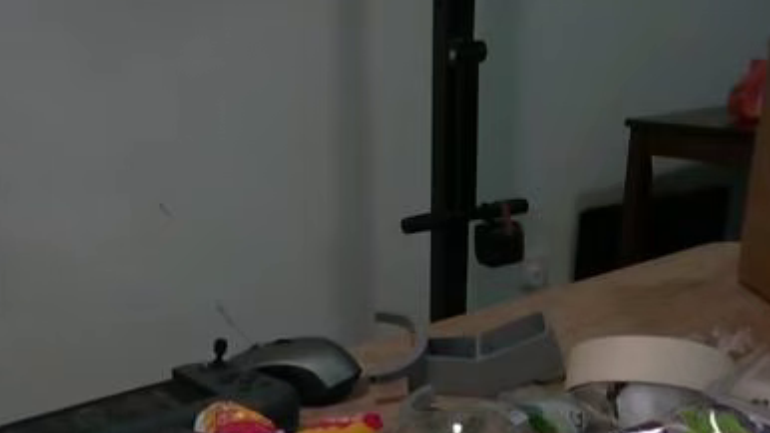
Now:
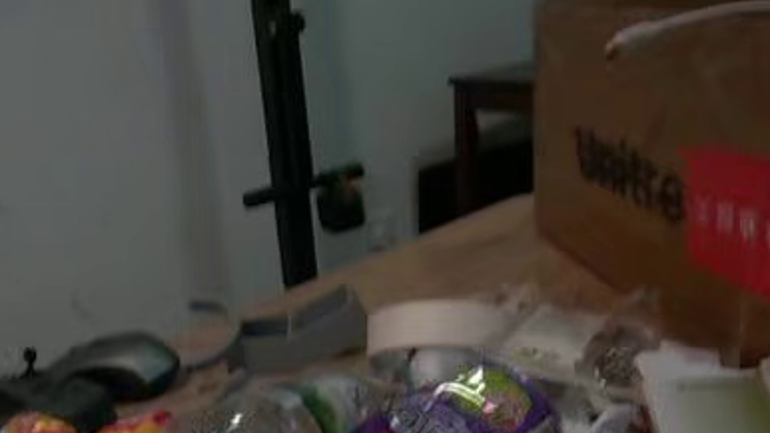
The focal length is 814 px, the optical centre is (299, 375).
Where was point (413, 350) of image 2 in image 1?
[621, 386]
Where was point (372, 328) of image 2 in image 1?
[574, 358]
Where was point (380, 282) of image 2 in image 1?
[568, 315]
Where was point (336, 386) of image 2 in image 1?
[558, 409]
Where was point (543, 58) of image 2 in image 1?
out of view
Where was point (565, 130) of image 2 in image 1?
out of view
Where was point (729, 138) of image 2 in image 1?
out of view
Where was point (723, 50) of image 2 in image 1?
out of view
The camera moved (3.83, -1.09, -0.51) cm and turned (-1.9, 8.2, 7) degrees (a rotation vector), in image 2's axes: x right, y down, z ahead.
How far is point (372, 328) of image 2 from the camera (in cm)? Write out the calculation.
In image 1: (574, 358)
Lens distortion: small
Corrected for the turn = (574, 358) rotated by (1.9, -8.2, -7) degrees = (444, 307)
Disparity in x = 444 - 372 = 72 px
Pixels from centre = 444 - 299 = 145 px
Depth = (focal length * move right - pixels from centre * move ahead) / disparity = (814 * 3.83 - 145 * (-0.51)) / 72 = (3117.62 - (-73.95)) / 72 = 3191.57 / 72 = 44.3 cm
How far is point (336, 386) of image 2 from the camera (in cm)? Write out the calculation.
In image 1: (558, 409)
Lens distortion: small
Corrected for the turn = (558, 409) rotated by (1.9, -8.2, -7) degrees = (435, 358)
Disparity in x = 435 - 336 = 99 px
Pixels from centre = 435 - 299 = 136 px
Depth = (focal length * move right - pixels from centre * move ahead) / disparity = (814 * 3.83 - 136 * (-0.51)) / 99 = (3117.62 - (-69.36)) / 99 = 3186.98 / 99 = 32.2 cm
